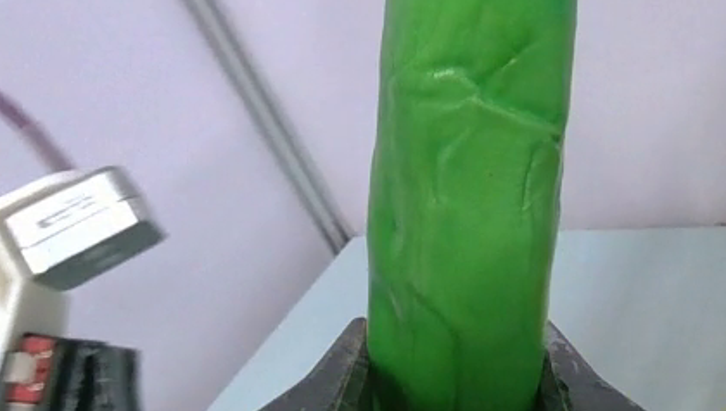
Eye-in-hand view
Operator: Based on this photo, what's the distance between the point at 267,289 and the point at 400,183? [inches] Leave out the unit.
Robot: 35.2
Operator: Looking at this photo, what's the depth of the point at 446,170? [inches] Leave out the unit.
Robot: 3.5
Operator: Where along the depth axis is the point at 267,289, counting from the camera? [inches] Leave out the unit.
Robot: 38.3
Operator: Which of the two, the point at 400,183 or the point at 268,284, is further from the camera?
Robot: point at 268,284
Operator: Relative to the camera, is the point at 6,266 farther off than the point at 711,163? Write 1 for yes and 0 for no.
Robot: 0
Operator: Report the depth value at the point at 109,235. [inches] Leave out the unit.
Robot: 10.5
